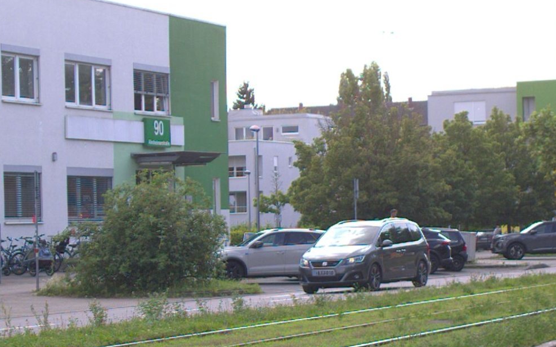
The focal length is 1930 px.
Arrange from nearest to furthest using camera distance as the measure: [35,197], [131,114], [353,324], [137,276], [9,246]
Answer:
[353,324]
[137,276]
[9,246]
[35,197]
[131,114]

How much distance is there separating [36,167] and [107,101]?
545 centimetres

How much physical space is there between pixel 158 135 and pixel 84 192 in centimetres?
578

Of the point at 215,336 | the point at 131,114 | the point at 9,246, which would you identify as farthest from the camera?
the point at 131,114

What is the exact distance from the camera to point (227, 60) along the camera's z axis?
246 ft

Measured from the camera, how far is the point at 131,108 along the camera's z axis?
67284 millimetres

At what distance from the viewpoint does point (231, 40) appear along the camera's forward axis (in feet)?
248

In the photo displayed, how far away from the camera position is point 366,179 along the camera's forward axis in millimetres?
79836

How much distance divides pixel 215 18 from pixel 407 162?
11.3m

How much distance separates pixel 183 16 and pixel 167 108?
12.0 feet

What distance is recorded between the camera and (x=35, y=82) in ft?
202

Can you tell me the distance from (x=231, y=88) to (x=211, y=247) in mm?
29948

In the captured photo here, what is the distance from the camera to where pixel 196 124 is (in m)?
72.0

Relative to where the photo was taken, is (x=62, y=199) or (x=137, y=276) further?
(x=62, y=199)

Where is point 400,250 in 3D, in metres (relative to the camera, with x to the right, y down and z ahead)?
(2.90, 1.80, 45.64)

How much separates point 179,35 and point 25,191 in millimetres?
12635

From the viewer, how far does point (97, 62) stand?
65.5 metres

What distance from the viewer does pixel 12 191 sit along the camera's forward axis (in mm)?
59841

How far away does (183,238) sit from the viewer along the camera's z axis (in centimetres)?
4571

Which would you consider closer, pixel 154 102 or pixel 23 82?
pixel 23 82

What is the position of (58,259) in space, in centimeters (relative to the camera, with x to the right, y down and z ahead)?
(-639, 249, 5594)

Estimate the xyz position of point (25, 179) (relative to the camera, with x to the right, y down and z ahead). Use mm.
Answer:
(-7973, 193, 60481)
